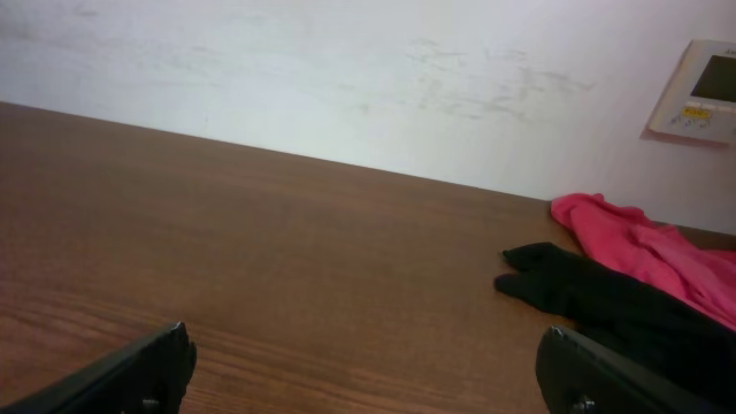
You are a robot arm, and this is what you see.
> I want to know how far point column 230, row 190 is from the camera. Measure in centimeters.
50.5 cm
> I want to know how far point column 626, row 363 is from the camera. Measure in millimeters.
69 mm
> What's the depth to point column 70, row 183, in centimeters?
46.8 cm
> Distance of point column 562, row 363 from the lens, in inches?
3.3 in
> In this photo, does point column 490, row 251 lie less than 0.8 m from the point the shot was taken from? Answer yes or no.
yes
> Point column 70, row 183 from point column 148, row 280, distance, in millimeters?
236 mm
